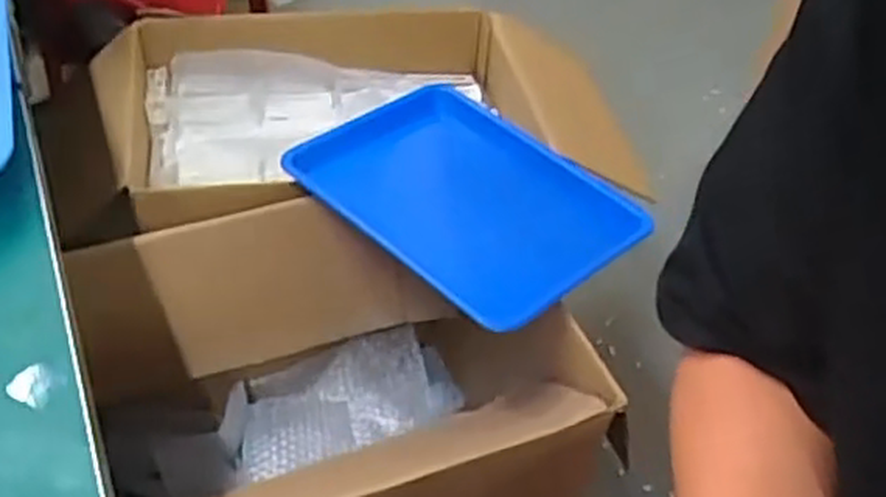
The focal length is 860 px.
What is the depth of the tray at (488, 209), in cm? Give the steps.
Opposite edges: (281, 159), (651, 230)
Physical size ≈ 40.2 cm
Size in pixels = √((651 − 281)² + (230 − 159)²) = 377 px
Distance = focal length × physical size ÷ size in pixels = 860 × 40.2 ÷ 377 = 91.7 cm
